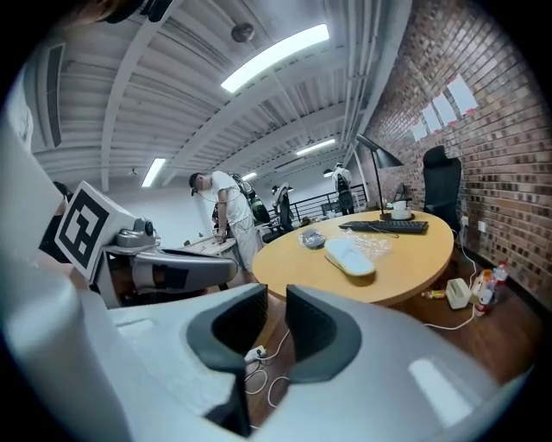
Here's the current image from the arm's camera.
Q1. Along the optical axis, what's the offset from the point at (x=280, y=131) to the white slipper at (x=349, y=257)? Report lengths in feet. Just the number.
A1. -8.9

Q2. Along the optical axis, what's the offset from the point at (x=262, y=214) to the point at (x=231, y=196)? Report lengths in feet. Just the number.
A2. -1.1

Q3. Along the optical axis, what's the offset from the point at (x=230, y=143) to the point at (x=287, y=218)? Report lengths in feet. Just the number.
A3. -2.9

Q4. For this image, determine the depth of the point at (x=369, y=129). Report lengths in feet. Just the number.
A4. 8.3

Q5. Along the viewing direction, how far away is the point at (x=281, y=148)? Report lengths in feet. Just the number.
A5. 13.9

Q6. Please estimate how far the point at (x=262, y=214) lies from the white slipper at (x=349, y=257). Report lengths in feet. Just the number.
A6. 5.0

